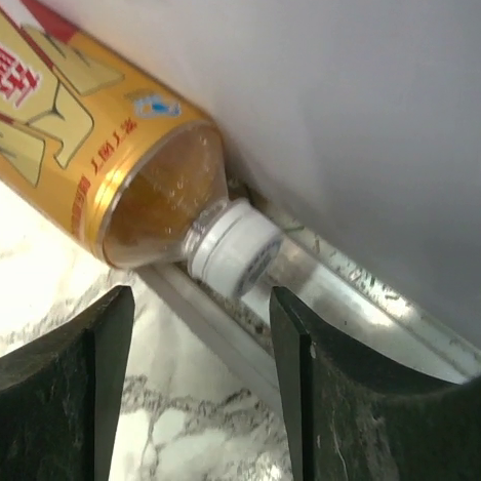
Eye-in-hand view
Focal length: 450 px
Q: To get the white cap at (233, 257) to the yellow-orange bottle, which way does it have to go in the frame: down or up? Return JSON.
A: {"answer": "up"}
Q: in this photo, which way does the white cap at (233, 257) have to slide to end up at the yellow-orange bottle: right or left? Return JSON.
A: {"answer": "left"}
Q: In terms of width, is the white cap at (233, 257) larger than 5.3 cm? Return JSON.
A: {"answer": false}
